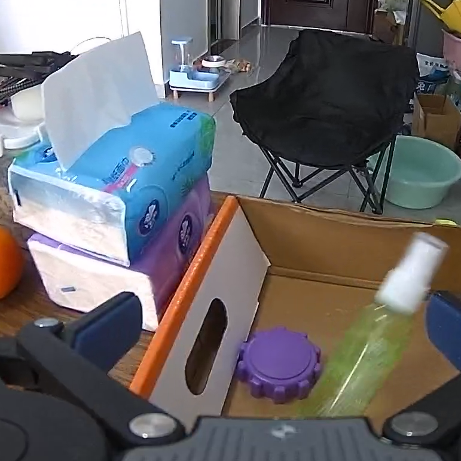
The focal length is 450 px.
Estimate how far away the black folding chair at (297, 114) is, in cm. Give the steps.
Real span ≈ 54.0 cm
Edges: (230, 104), (400, 130)
Span in pixels = √((400 - 230)² + (130 - 104)²) = 172 px
Depth = focal length · real span / span in pixels = 450 · 54.0 / 172 = 141.3 cm
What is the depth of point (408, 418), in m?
0.061
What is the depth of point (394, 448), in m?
0.054
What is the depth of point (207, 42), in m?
3.225
